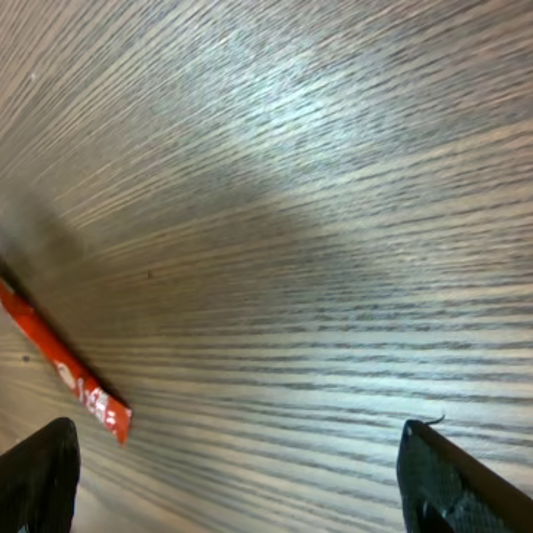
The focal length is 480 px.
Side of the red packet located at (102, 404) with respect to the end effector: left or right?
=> Left.
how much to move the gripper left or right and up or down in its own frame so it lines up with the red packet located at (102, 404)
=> Left 81 mm and down 121 mm.
